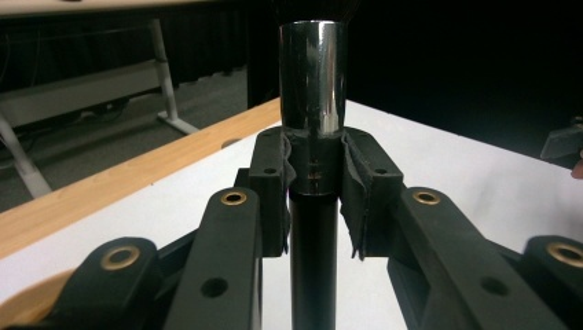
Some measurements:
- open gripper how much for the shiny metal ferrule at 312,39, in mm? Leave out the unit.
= 19
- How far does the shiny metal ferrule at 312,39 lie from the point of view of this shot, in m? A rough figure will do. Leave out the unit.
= 0.09
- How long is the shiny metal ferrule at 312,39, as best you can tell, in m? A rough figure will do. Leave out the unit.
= 0.03
